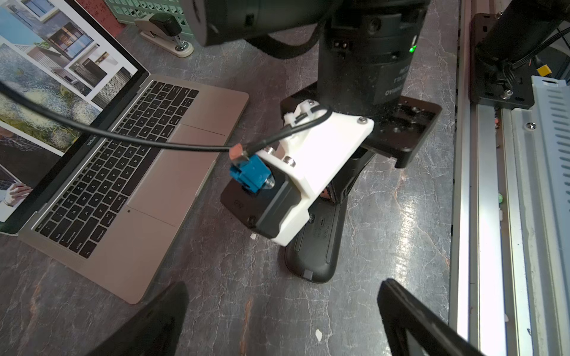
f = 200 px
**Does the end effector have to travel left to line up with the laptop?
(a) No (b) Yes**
b

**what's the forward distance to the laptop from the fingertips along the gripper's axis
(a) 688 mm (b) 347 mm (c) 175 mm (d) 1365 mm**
c

